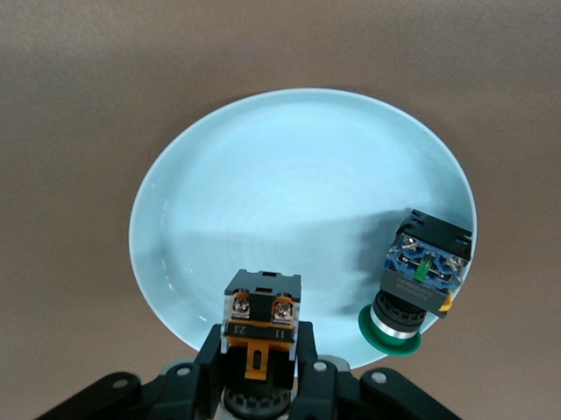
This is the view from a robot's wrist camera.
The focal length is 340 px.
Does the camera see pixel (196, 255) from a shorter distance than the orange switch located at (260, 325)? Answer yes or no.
no
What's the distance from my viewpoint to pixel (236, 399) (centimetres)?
Estimated at 13.5 centimetres.
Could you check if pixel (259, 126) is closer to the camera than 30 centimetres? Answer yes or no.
yes
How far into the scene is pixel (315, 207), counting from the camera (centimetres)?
Roughly 19.0 centimetres from the viewpoint.
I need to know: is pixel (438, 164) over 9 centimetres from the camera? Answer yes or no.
yes
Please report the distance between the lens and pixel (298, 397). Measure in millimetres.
94 millimetres, roughly.
